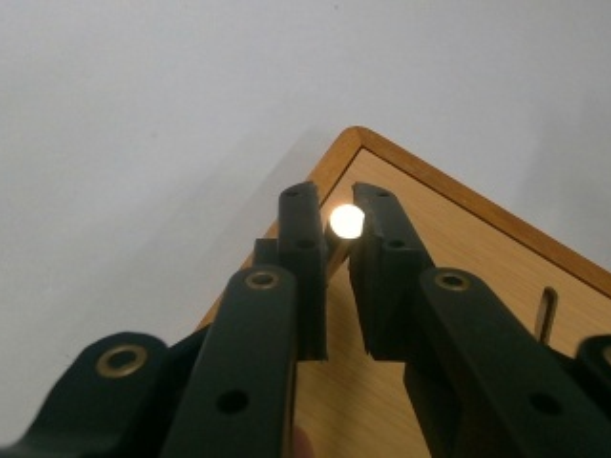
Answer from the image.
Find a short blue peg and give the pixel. not visible
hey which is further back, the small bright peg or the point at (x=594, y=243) the point at (x=594, y=243)
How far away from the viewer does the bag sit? no bag in this image
